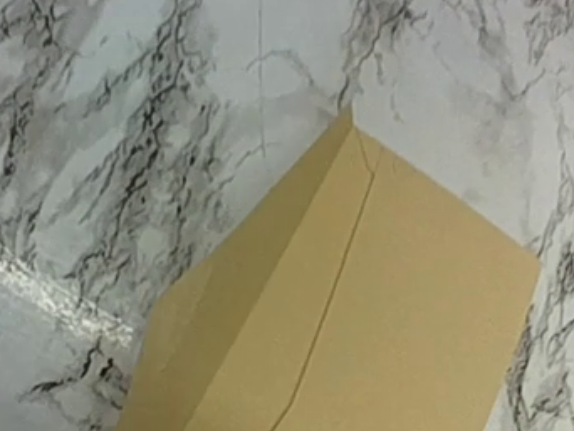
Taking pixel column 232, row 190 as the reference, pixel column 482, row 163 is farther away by 4.1 centimetres.
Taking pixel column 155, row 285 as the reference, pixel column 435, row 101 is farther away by 5.9 centimetres.
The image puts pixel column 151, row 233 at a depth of 19.4 centimetres.
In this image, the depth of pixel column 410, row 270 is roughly 22.2 centimetres.
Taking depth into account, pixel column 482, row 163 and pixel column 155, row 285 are 15.4 centimetres apart.
